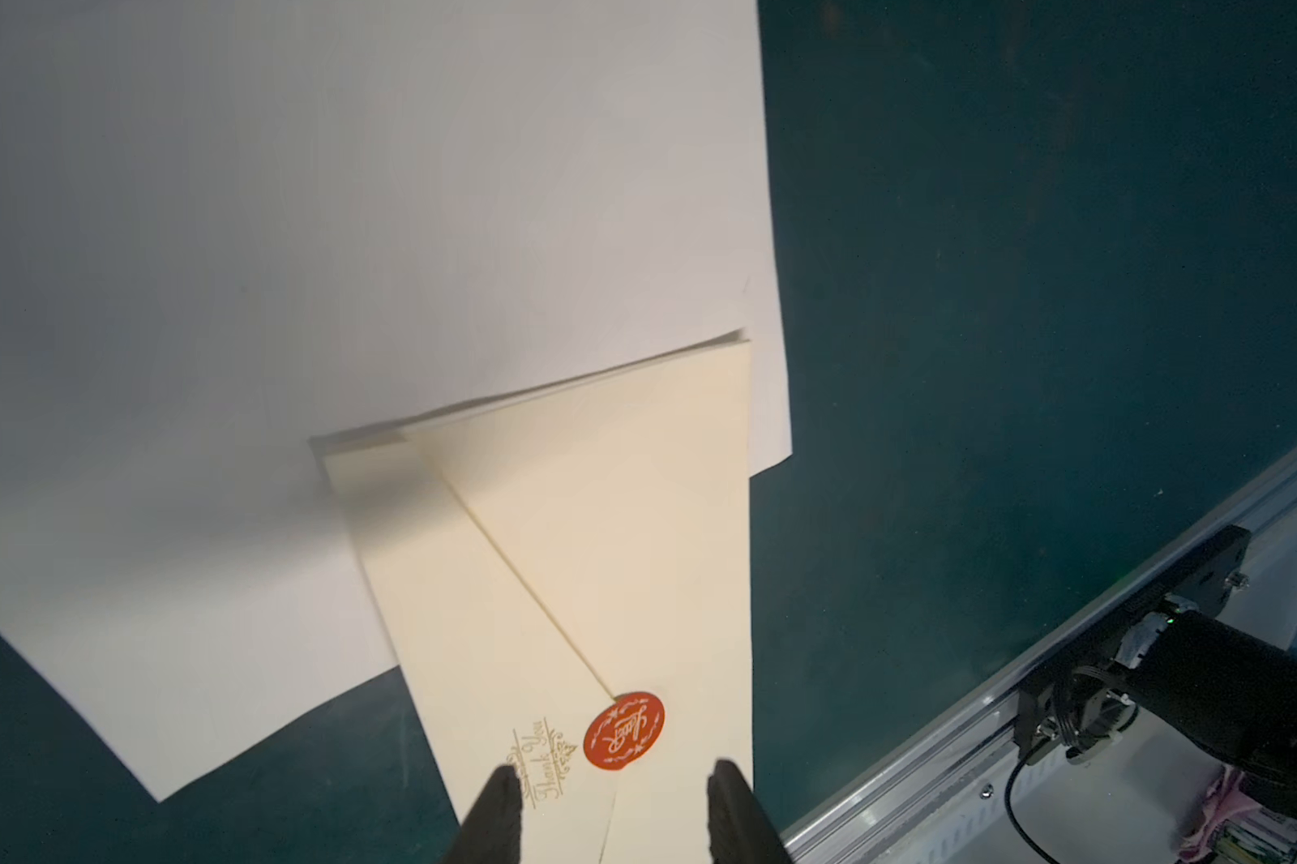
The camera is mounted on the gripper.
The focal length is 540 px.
**The red seal at (624, 729) is how far from the pale sheet at (268, 232)? [metres] Leave out the unit.**
0.168

**will need to grip the red seal at (624, 729), how wide is it
[metres] Leave out the unit.**
0.030

**I want the one farther from the camera, the red seal at (624, 729) or the pale sheet at (268, 232).**
red seal

